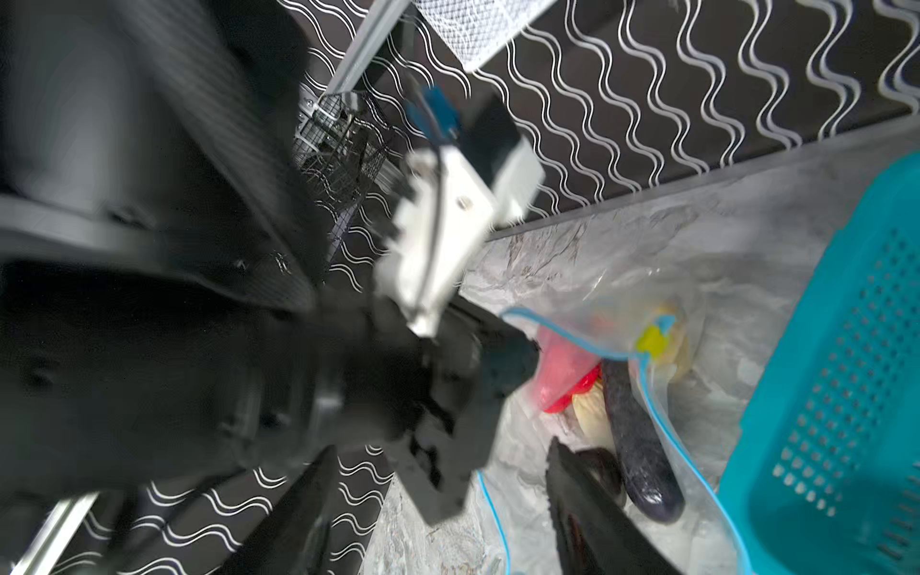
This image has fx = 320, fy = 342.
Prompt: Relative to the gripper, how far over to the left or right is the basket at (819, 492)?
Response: 23.9 cm right.

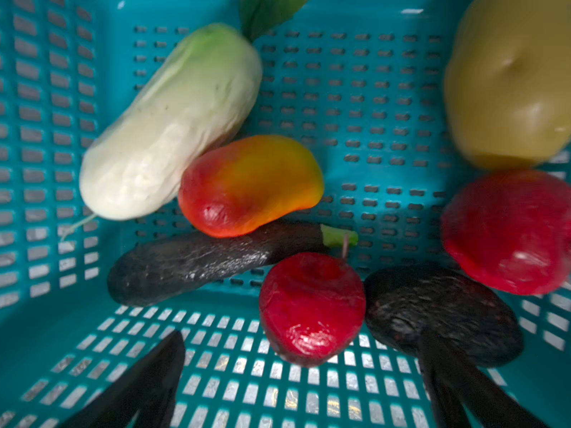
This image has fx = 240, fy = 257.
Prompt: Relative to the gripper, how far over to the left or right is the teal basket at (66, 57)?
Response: 14.3 cm left.

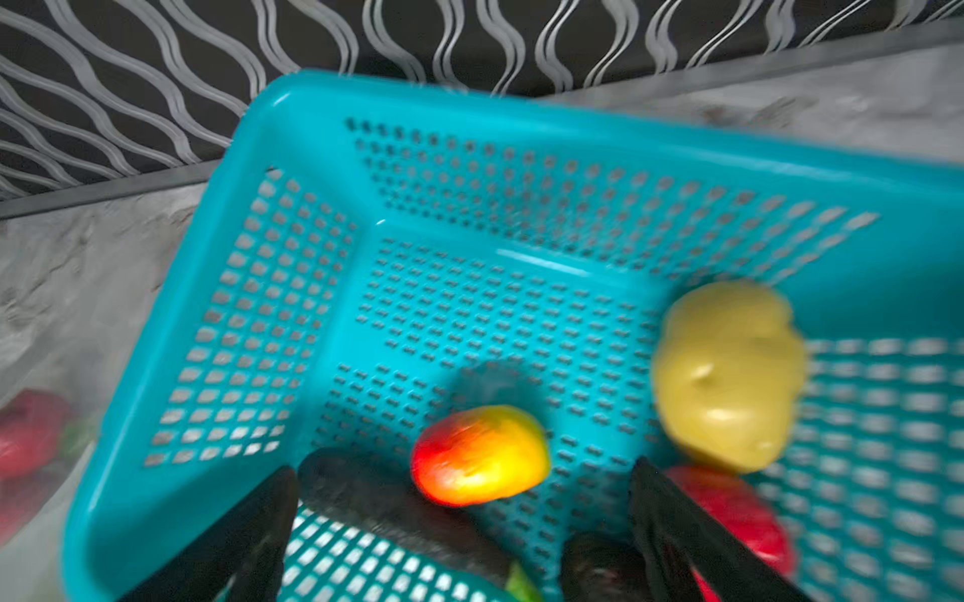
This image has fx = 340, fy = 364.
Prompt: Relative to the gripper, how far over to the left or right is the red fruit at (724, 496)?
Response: 12.3 cm right.

